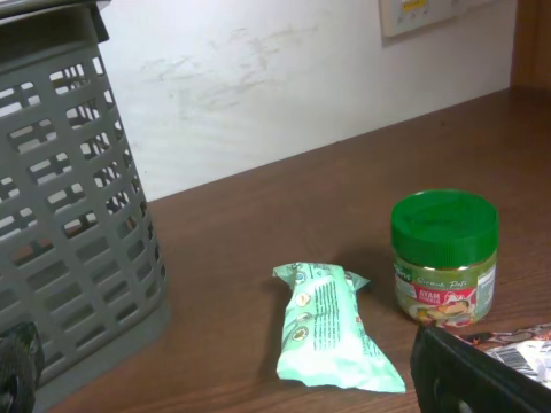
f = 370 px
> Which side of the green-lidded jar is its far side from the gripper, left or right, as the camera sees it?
right
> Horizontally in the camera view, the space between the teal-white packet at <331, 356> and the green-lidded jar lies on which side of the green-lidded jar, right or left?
left
